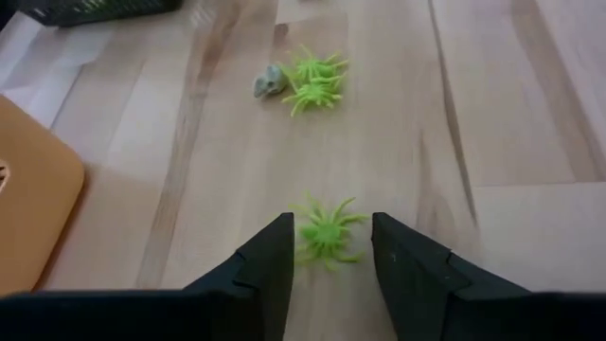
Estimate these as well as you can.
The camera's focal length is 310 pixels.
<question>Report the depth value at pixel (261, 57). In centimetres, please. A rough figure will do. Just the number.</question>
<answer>17</answer>
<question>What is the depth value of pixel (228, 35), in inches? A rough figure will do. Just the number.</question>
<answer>7</answer>
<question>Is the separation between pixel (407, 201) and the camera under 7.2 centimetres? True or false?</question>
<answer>False.</answer>
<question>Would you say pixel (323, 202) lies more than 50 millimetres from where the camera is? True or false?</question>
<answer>True.</answer>
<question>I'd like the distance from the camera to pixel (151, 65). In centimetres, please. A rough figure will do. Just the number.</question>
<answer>19</answer>
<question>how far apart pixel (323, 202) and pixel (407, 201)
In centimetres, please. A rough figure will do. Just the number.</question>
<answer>3</answer>
